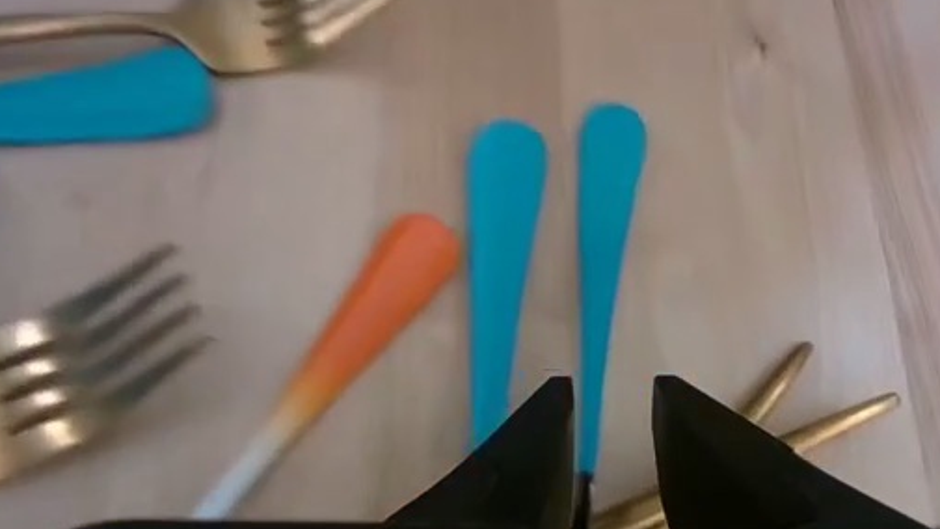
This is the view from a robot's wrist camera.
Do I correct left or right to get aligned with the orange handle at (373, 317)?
left

